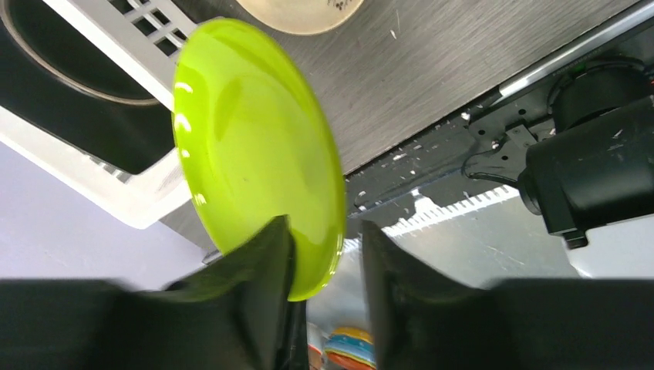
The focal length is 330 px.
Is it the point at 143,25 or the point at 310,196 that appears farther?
the point at 143,25

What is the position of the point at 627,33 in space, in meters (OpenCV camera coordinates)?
(0.215, -0.110, 0.238)

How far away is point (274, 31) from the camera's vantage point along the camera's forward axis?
336 millimetres

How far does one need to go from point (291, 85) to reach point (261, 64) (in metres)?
0.02

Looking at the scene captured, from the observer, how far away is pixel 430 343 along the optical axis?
5.6cm

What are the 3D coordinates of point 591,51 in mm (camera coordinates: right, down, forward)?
(202, -104, 254)

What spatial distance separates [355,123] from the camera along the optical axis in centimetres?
38.8

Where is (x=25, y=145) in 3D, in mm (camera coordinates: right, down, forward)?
(-377, -51, 410)

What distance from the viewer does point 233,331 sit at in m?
0.06

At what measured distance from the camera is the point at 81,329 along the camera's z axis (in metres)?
0.03

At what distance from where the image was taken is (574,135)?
19.7 centimetres

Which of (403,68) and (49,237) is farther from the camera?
(49,237)

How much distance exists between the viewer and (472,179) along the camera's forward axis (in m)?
0.38

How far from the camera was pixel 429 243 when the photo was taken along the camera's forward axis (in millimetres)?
503

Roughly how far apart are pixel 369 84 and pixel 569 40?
0.554 feet

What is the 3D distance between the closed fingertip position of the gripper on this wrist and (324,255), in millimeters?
17

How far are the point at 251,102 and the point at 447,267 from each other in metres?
0.46

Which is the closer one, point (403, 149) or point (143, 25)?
point (143, 25)

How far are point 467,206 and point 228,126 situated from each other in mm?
329

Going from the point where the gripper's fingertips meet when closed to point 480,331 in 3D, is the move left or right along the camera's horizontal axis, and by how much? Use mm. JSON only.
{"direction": "right", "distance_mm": 21}

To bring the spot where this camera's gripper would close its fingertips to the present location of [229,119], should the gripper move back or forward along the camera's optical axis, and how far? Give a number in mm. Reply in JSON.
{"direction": "forward", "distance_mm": 43}

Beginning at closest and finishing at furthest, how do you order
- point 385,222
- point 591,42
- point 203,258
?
1. point 591,42
2. point 385,222
3. point 203,258

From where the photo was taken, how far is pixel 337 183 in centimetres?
13.8

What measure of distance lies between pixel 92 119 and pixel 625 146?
1.098 feet

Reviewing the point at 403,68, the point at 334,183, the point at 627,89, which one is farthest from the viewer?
the point at 403,68

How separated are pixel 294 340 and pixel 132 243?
0.81m

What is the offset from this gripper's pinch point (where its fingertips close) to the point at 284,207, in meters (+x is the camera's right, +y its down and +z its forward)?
(-0.022, -0.005, 0.035)
